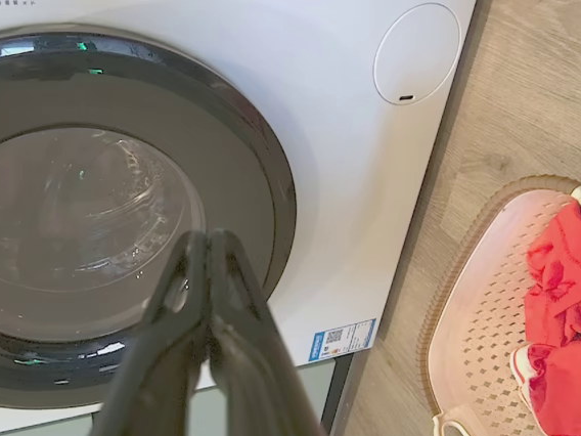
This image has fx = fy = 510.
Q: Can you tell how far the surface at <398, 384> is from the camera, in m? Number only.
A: 0.873
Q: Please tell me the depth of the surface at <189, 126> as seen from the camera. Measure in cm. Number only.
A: 47.1
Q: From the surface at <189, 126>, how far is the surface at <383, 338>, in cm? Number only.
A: 54.9
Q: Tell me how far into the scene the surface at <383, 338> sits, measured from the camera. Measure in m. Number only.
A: 0.878
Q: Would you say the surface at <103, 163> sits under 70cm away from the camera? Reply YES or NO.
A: YES
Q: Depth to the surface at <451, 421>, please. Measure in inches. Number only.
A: 20.9
